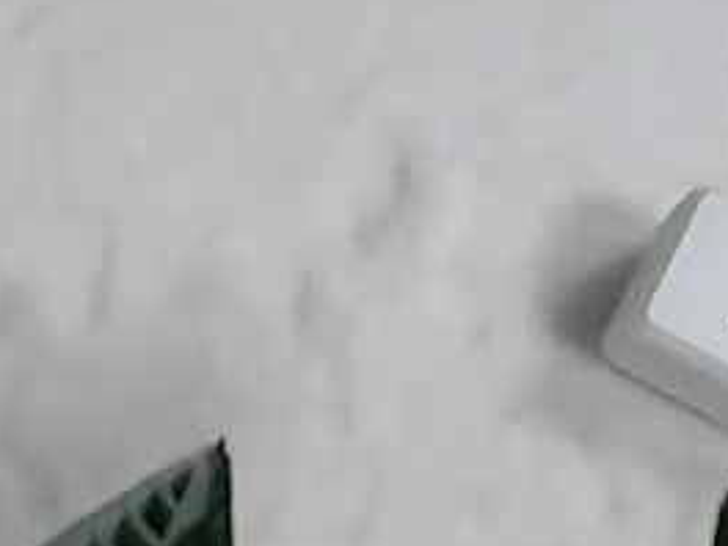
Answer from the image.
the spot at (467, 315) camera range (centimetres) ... 22.2
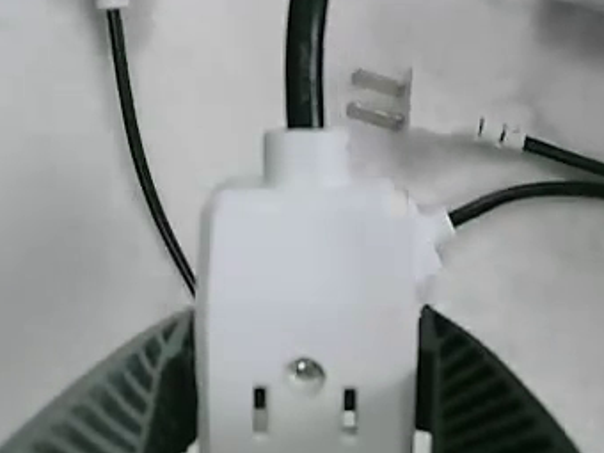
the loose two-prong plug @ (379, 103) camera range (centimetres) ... 24.2
